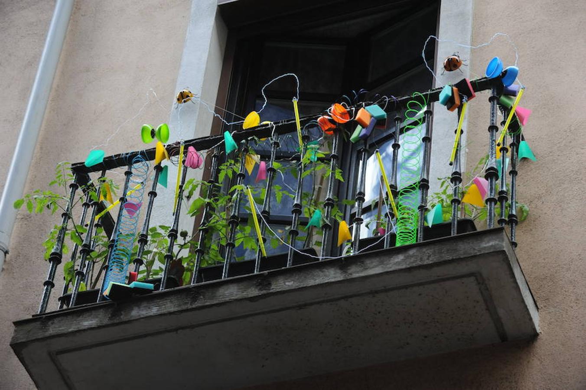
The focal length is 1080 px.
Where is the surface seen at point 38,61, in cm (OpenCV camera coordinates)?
(-195, -102, 824)

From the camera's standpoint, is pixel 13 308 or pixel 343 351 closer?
pixel 343 351

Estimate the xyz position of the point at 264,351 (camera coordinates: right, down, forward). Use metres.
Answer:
(-0.16, 0.84, 5.80)

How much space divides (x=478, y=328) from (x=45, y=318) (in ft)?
7.63

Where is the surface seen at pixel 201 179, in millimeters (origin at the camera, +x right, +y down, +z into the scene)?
(-619, -107, 7309)

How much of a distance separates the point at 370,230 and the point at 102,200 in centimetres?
169

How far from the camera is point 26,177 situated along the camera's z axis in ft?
24.8

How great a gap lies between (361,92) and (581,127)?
4.23ft

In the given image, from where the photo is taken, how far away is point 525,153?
19.9ft

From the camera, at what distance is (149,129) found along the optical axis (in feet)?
21.5

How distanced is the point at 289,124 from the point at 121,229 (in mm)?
1179

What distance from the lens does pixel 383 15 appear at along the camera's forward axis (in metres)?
7.96

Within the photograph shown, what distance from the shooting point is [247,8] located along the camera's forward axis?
8.07 m

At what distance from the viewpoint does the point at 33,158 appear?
25.3 feet

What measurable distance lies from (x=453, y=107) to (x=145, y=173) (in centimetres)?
226

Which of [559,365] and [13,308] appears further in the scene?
[13,308]

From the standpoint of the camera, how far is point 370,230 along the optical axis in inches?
269

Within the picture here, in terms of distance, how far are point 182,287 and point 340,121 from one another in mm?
1317

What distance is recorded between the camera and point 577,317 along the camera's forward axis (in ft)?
18.1

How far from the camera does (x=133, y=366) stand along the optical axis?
5.96 metres
